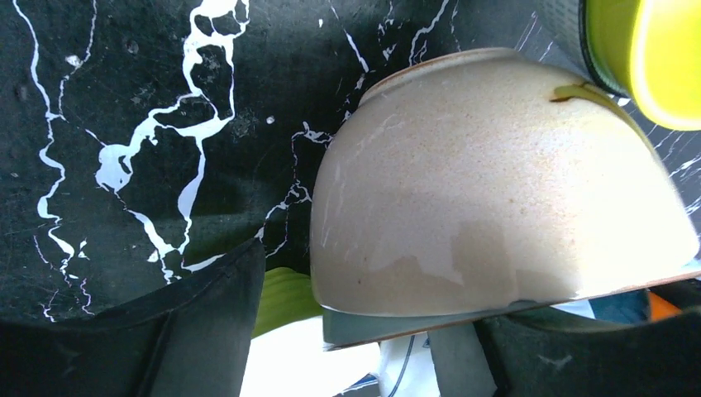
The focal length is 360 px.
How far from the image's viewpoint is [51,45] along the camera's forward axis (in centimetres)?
9.8

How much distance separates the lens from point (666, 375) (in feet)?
0.122

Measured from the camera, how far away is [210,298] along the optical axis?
0.088 metres

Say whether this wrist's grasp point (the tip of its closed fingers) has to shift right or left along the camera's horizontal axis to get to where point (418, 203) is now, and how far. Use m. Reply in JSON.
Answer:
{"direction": "right", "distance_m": 0.021}

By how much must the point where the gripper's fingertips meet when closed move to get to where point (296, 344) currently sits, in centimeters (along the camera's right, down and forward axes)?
(-1.9, 4.5, 0.8)

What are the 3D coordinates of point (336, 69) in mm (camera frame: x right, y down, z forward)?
(-3, -49, 133)

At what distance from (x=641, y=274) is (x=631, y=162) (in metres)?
0.027

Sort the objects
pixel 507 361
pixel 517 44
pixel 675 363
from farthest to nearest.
pixel 517 44 > pixel 507 361 > pixel 675 363

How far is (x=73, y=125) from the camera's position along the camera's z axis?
113 mm

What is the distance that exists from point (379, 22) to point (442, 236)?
85 millimetres

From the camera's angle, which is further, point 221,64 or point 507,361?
point 221,64

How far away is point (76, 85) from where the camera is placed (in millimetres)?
106

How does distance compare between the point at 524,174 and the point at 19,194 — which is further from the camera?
the point at 19,194

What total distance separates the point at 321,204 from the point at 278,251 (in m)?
0.088

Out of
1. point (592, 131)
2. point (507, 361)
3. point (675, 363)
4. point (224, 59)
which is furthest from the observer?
point (224, 59)

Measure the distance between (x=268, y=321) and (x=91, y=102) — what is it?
0.101 metres

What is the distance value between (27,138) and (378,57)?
12.0 cm

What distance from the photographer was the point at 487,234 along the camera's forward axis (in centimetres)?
8.1

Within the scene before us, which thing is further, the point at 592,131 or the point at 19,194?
the point at 19,194

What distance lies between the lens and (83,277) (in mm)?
153

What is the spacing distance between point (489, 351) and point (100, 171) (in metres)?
0.135

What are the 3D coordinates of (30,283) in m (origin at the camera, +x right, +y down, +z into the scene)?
(-0.129, 0.033, 0.145)

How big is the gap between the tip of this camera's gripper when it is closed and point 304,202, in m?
0.032

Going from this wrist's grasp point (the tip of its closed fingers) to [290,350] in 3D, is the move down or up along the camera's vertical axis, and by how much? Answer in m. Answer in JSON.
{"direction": "down", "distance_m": 0.048}

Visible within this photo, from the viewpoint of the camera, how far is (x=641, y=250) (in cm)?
7.7

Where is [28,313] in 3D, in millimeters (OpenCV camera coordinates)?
(-139, 49, 155)

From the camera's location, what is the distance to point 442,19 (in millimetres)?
134
